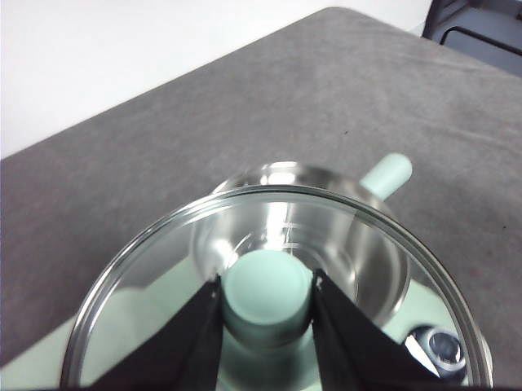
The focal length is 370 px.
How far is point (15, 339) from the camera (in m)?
0.342
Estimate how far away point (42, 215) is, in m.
0.434
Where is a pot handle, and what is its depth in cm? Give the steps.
Location: (392, 171)
Opposite edges: (377, 164), (399, 187)
Size in pixels = sqrt((399 - 377)^2 + (187 - 164)^2) = 32 px
True size ≈ 3.0 cm
Depth = focal length * true size / size in pixels = 370 * 3.0 / 32 = 34.7 cm
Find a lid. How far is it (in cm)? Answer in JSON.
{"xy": [112, 309], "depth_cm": 16.4}
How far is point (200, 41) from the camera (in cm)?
62.9
